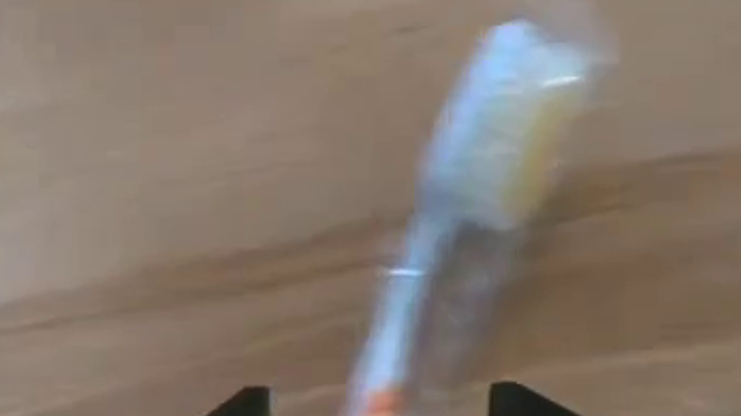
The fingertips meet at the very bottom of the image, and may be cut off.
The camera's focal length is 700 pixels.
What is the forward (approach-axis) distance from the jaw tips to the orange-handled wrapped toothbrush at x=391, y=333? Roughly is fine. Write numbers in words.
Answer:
one inch
